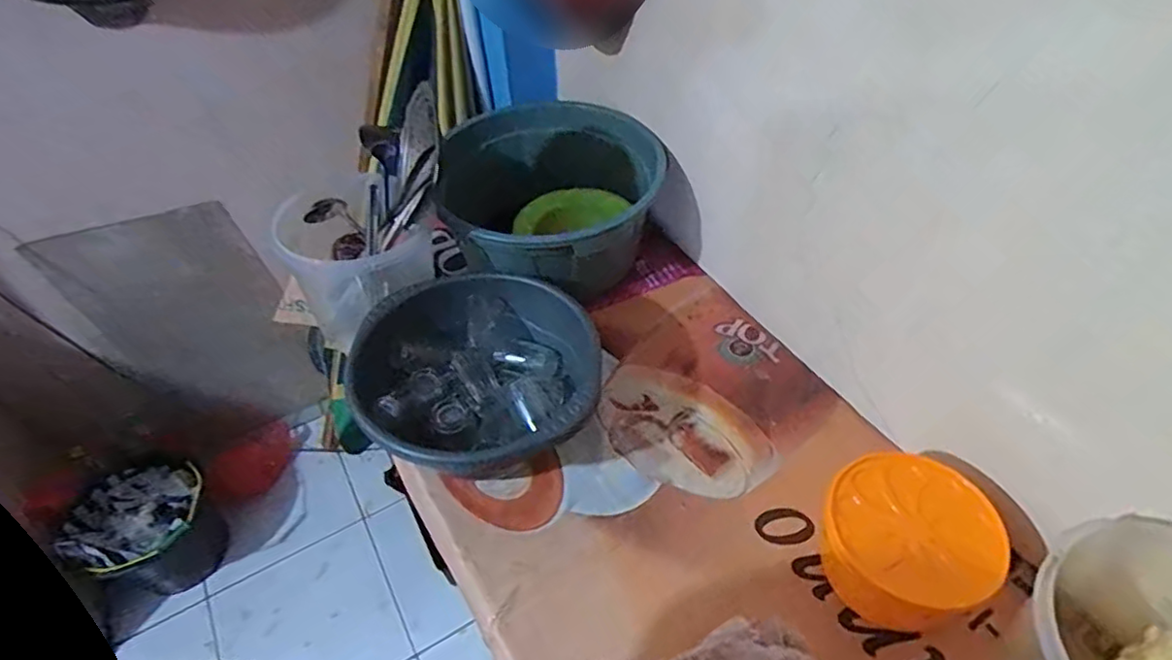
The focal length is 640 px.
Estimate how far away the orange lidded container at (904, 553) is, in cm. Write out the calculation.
Opposite edges: (820, 543), (1011, 544)
Real size ~ 23.5 cm
Size in pixels = sqrt((1011 - 820)**2 + (544 - 543)**2) = 191 px
Depth = focal length * real size / size in pixels = 640 * 23.5 / 191 = 78.7 cm
